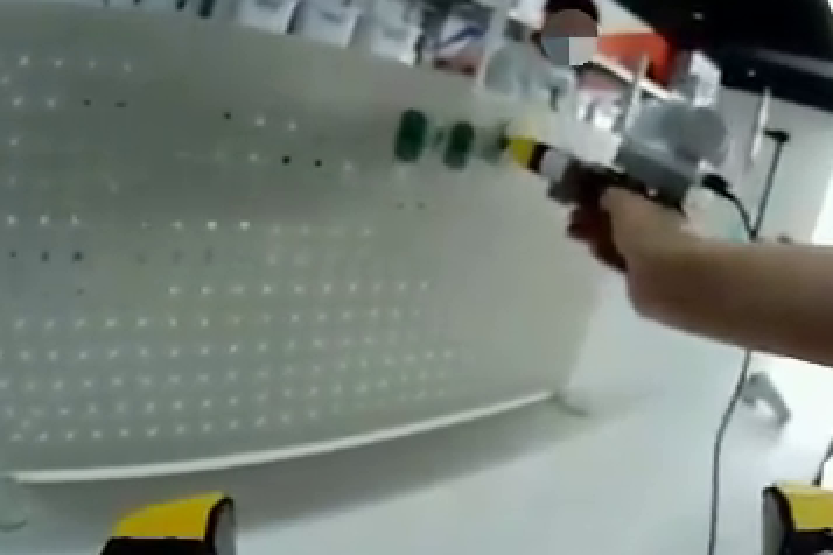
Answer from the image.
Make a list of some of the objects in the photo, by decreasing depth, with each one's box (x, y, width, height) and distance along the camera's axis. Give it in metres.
white storage bin: [350, 14, 70, 51], 2.254 m
white storage bin: [292, 0, 67, 47], 2.000 m

